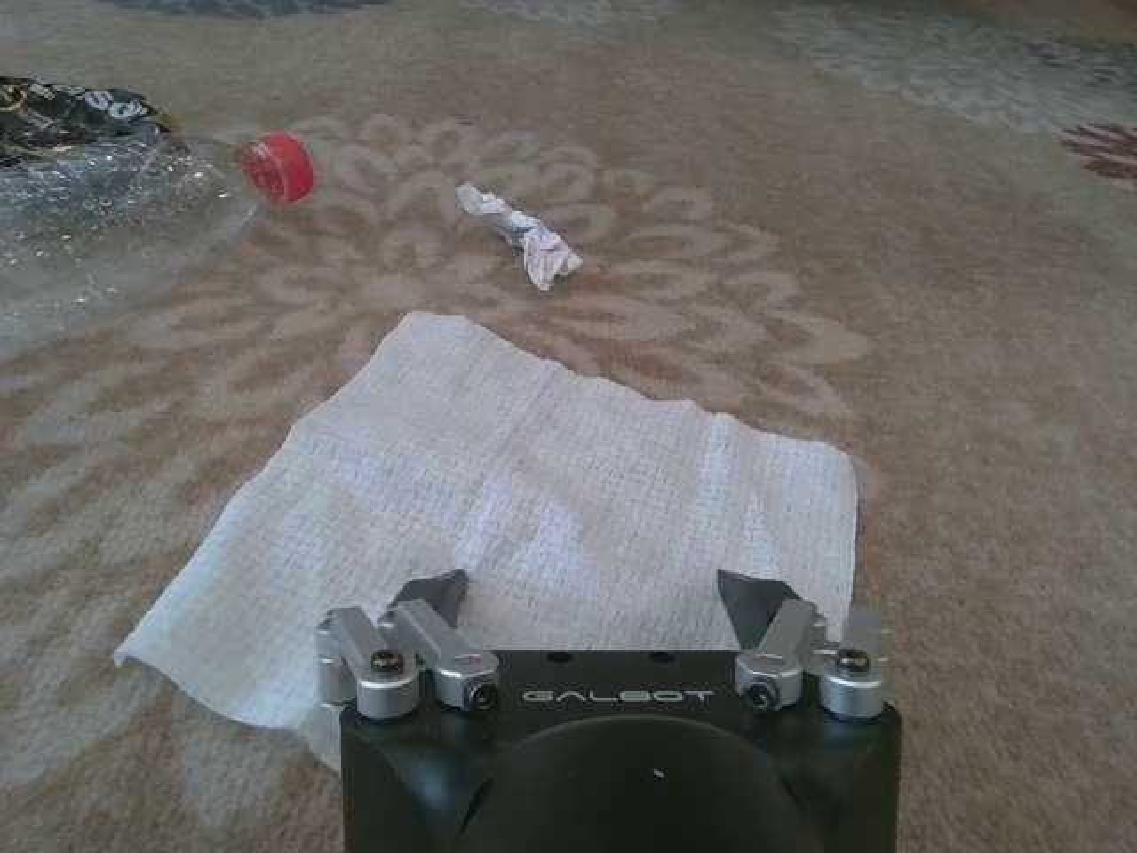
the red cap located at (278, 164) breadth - 0.031 m
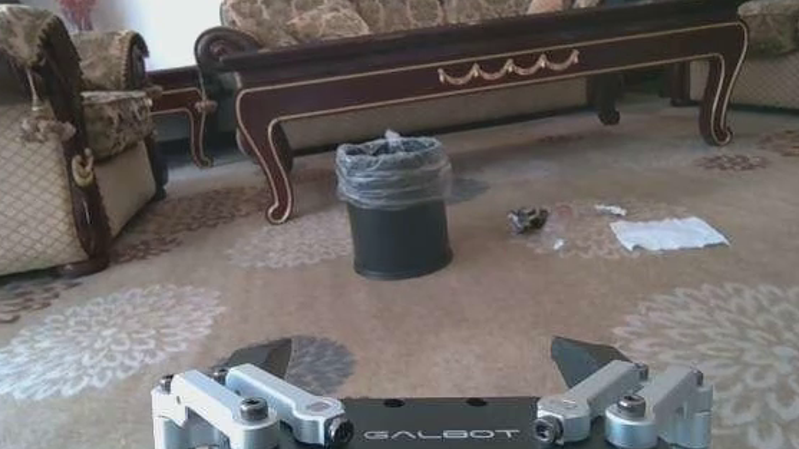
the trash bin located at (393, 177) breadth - 0.197 m
